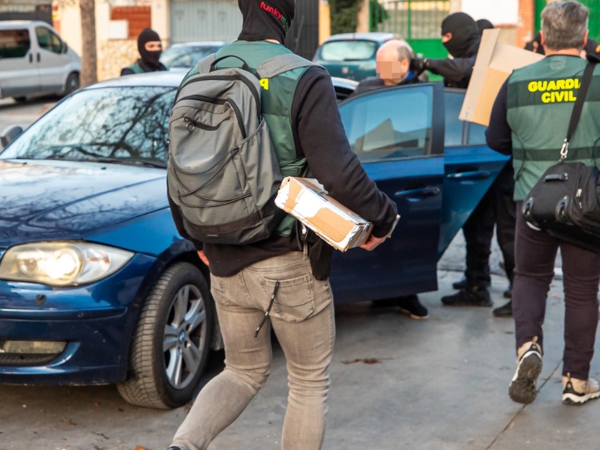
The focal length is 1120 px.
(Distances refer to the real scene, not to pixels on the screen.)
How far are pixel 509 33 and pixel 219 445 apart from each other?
97.2 ft

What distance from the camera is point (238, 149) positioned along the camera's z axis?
3.40m

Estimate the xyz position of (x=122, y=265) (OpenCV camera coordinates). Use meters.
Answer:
(-0.78, 0.18, 4.92)

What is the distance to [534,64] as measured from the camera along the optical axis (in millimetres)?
5172

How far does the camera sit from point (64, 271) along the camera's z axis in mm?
4850

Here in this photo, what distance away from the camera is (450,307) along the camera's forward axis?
730cm

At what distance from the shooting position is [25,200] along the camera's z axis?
525cm

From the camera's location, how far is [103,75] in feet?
111

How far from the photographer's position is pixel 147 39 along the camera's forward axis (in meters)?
10.4

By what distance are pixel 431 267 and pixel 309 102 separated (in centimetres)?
319

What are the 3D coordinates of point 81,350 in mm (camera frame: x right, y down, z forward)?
(-940, 542, 4812)

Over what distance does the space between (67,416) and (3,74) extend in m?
21.4

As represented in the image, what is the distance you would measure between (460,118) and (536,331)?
1682 mm

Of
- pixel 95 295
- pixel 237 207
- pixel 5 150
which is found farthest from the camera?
pixel 5 150

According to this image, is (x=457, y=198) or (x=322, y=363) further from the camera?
(x=457, y=198)

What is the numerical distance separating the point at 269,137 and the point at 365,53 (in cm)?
2055

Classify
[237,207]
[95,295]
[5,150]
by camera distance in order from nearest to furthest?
[237,207] → [95,295] → [5,150]

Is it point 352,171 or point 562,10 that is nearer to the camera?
point 352,171

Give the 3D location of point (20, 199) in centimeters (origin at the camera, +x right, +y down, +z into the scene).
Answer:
(-132, -12, 527)

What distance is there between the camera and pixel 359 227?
11.2ft

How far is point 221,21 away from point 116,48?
16.0 ft

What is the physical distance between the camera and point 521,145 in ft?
17.3
